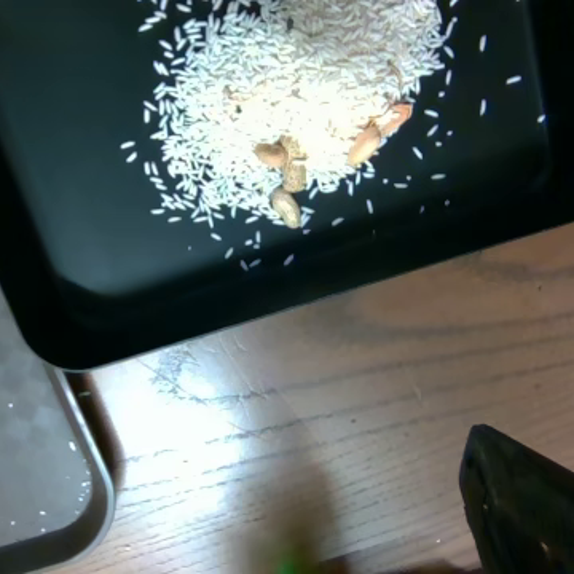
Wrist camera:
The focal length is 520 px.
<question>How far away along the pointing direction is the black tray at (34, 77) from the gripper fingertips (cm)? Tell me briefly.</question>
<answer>18.4 centimetres or so.</answer>
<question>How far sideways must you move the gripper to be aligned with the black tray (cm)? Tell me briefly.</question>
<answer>Roughly 8.3 centimetres left for the black tray.</answer>
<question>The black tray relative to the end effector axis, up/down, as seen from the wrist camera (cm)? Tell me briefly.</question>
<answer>Offset is 6.0 centimetres up.</answer>
